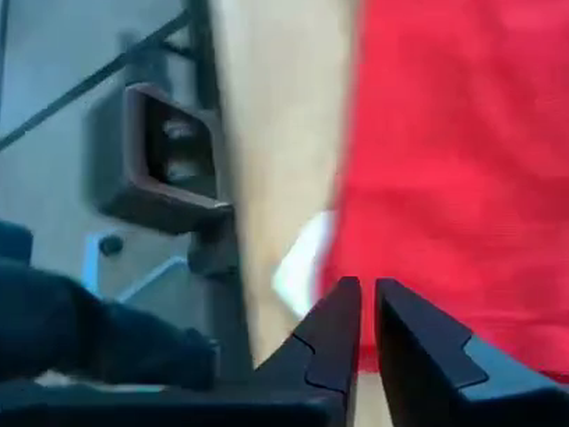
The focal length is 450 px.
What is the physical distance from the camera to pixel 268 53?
0.209 meters

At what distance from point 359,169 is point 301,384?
113 mm

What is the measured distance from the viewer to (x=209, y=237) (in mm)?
192

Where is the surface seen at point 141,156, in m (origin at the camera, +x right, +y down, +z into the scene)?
(-0.048, -0.019, 0.161)

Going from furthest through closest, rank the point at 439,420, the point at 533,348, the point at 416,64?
the point at 416,64
the point at 533,348
the point at 439,420

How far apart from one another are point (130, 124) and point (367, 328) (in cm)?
10.5

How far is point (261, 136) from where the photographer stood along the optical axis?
197mm

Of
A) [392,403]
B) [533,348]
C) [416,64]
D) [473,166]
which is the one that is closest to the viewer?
[392,403]

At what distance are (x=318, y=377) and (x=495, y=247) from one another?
9.0 cm

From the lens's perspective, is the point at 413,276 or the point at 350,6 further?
the point at 350,6

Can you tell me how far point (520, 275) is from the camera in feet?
0.401

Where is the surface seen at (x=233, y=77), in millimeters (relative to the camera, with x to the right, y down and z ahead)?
(-23, -63, 218)

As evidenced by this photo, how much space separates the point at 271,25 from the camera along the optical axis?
0.213 m

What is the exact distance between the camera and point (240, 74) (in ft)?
0.707

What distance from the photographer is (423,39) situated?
0.162m

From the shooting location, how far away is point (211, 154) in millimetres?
189

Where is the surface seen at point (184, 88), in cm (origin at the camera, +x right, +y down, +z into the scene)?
(-4.7, -6.0, 22.8)

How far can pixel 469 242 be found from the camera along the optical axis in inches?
5.24

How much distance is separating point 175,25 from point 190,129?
0.100 metres

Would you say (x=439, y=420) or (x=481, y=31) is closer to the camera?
(x=439, y=420)

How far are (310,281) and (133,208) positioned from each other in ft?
0.217

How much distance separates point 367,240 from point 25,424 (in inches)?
4.99

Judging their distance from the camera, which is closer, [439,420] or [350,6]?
[439,420]
